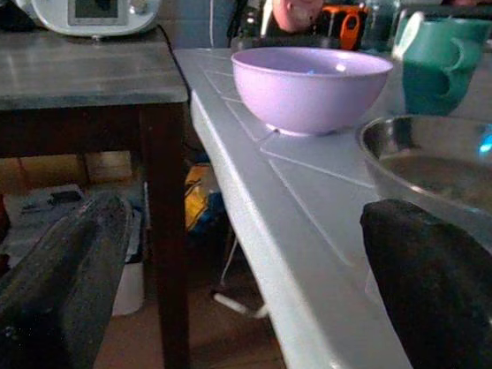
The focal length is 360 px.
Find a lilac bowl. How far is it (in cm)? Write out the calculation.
Location: (304, 90)
Opposite edges: (237, 89), (379, 93)
Size in the image = √((379 - 237)² + (93 - 89)²) = 142 px
Physical size ≈ 11.8 cm
Distance = focal length × physical size / size in the image = 360 × 11.8 / 142 = 29.9 cm
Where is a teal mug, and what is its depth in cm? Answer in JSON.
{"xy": [437, 48], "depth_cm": 32.9}
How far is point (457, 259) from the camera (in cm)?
6.8
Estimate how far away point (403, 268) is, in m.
0.079
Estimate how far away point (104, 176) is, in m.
1.048
